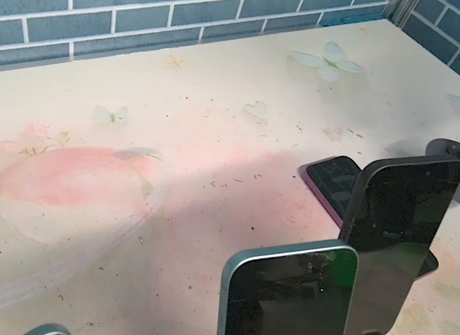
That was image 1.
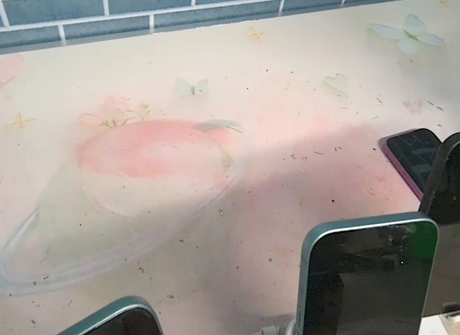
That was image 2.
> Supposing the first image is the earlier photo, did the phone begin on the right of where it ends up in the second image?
no
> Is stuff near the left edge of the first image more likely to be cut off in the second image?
no
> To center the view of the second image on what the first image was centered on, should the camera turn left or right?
right
